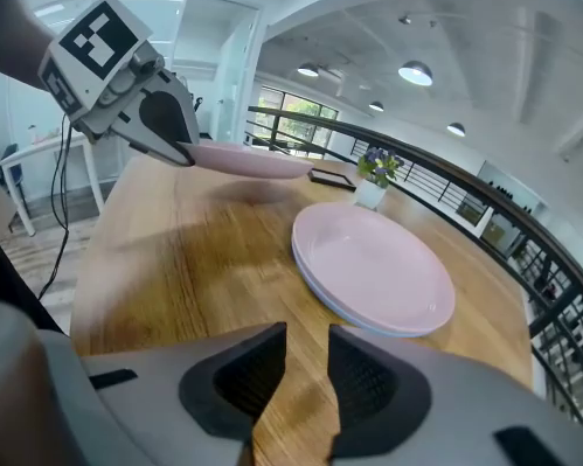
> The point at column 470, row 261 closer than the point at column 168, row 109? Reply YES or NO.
NO
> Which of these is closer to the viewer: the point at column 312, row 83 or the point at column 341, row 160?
The closer one is the point at column 341, row 160.
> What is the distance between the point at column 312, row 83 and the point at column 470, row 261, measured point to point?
It comes to 564.0 cm.
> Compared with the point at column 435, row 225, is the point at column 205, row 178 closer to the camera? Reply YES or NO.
YES
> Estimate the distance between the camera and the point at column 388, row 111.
The camera is 464.7 cm from the point at column 388, row 111.
